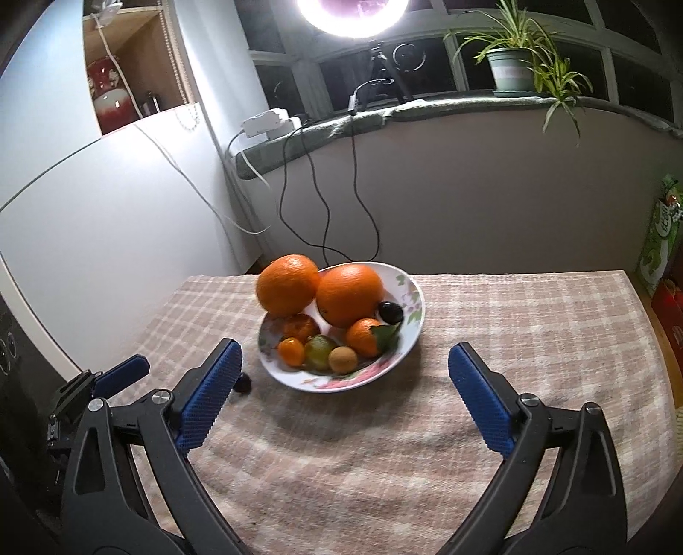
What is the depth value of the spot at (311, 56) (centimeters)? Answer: 98.7 cm
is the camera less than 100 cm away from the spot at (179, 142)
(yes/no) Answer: yes
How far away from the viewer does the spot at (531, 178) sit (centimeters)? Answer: 42.5 cm
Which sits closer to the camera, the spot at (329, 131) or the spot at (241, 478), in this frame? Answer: the spot at (241, 478)
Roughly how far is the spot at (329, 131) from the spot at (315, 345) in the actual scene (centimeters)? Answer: 45.9 cm
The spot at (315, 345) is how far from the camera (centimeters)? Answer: 23.9 cm
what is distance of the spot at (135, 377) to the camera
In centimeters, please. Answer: 14.6 cm
